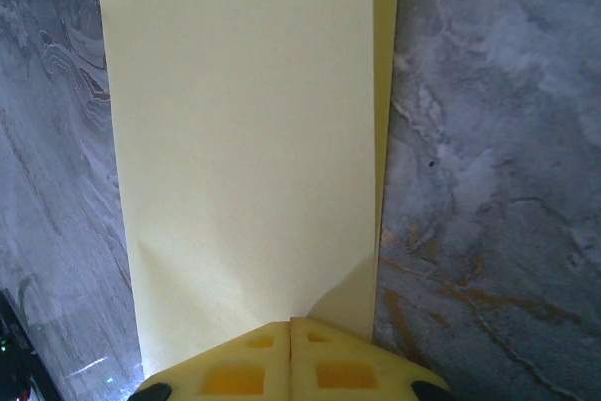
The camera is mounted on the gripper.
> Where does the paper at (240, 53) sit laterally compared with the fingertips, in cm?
Left: 1.1 cm.
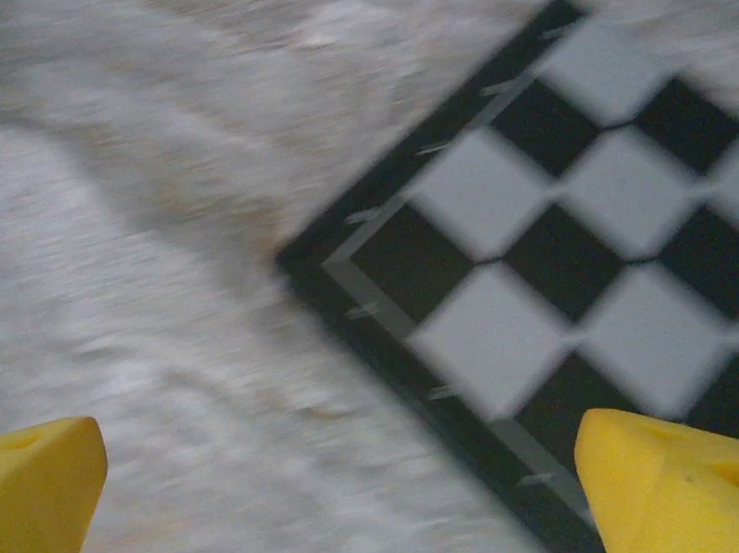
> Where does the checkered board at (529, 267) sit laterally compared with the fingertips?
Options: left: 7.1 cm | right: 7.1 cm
right: 7.1 cm
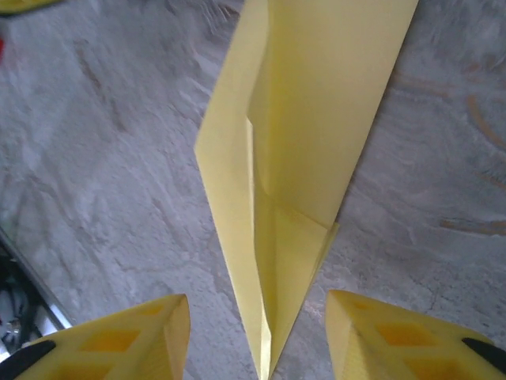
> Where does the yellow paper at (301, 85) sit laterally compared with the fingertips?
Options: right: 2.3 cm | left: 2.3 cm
right: 2.3 cm
